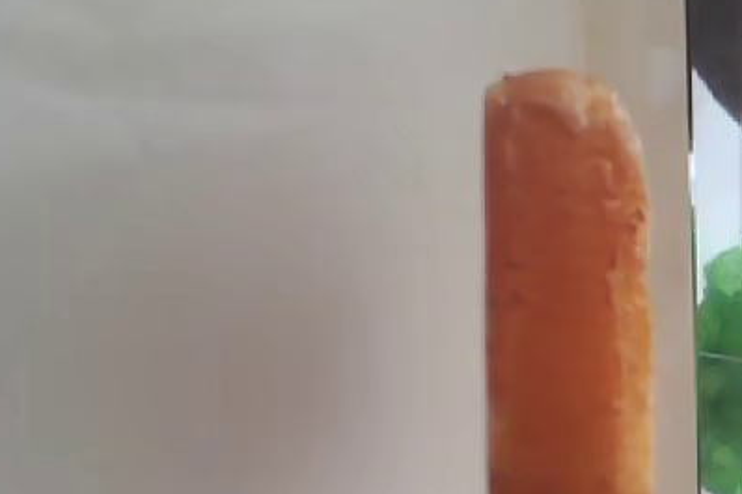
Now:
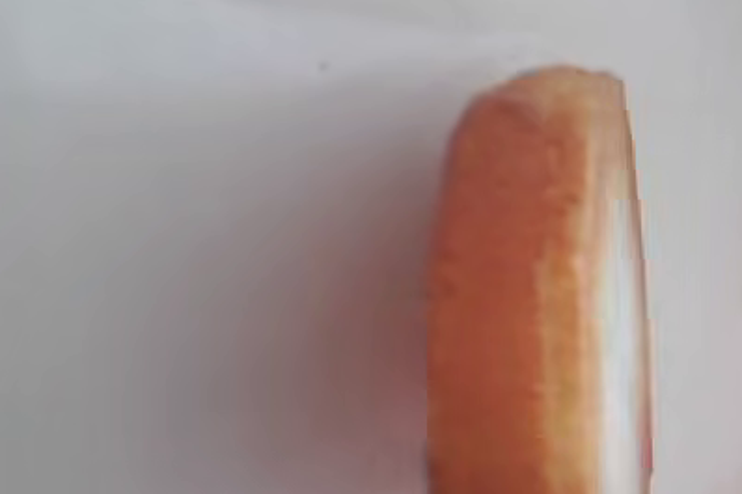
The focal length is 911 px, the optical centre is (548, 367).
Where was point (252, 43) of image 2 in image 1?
[74, 125]
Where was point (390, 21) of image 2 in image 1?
[206, 94]
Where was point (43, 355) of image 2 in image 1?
out of view
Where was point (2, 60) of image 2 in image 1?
out of view
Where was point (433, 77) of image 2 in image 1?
[254, 140]
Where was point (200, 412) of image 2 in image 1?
[53, 462]
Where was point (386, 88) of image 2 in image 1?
[209, 154]
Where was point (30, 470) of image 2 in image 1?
out of view
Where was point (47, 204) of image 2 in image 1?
out of view
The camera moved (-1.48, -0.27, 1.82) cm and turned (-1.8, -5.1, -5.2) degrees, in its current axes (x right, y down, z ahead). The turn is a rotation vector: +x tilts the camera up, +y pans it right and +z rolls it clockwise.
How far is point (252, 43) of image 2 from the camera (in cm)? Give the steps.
In image 1: (74, 125)
Lens distortion: small
With the camera's turn undone = (74, 125) rotated by (1.8, 5.1, 5.2) degrees = (193, 67)
Shift in x = 193 − 252 = -59 px
Pixels from centre = 193 − 548 = -355 px
Depth = (focal length × move right − pixels from centre × move ahead) / shift = (911 × (-1.48) − (-355) × 1.82) / (-59) = (-1348.28 − (-646.1)) / (-59) = -702.18 / (-59) = 11.9 cm
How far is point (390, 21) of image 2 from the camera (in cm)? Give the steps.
In image 1: (206, 94)
Lens distortion: small
With the camera's turn undone = (206, 94) rotated by (1.8, 5.1, 5.2) degrees = (319, 45)
Shift in x = 319 − 390 = -71 px
Pixels from centre = 319 − 548 = -229 px
Depth = (focal length × move right − pixels from centre × move ahead) / shift = (911 × (-1.48) − (-229) × 1.82) / (-71) = (-1348.28 − (-416.78)) / (-71) = -931.5 / (-71) = 13.1 cm
